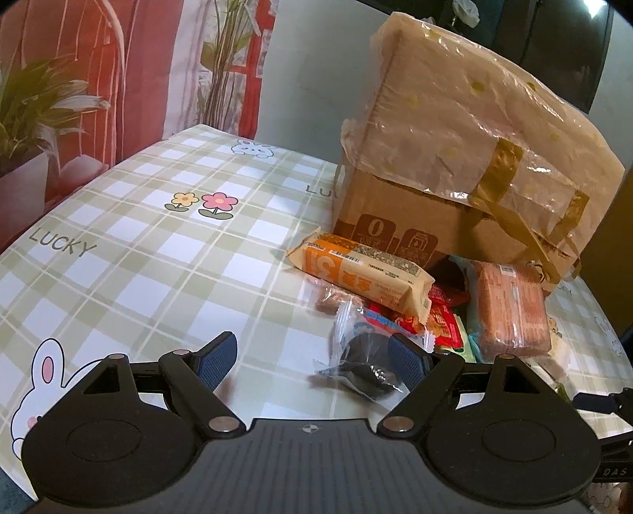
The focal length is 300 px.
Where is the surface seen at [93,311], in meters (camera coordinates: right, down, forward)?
(-0.158, 0.032, 0.170)

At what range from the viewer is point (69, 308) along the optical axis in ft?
0.539

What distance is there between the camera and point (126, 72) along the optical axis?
29.2 cm

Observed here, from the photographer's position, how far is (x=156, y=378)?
85 millimetres

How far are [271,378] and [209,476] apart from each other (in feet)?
0.448

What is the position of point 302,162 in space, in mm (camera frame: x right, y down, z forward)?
(-14, -167, 450)

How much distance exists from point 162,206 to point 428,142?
262mm

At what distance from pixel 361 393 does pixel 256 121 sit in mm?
781

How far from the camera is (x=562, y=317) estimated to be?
1.004 feet

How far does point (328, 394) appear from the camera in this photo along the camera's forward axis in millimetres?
175

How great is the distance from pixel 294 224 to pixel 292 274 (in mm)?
77

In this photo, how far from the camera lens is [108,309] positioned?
17.6cm

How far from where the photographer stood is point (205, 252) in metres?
0.245

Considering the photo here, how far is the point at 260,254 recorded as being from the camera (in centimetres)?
25.9

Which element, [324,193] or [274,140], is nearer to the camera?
[324,193]

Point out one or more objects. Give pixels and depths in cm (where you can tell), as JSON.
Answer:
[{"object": "orange pack", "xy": [364, 273], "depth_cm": 22.0}, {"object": "potted plant", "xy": [32, 119]}, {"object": "clear wrapper", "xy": [364, 356]}]

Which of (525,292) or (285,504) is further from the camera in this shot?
(525,292)

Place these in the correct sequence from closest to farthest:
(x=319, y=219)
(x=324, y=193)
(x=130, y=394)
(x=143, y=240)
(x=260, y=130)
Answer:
1. (x=130, y=394)
2. (x=143, y=240)
3. (x=319, y=219)
4. (x=324, y=193)
5. (x=260, y=130)
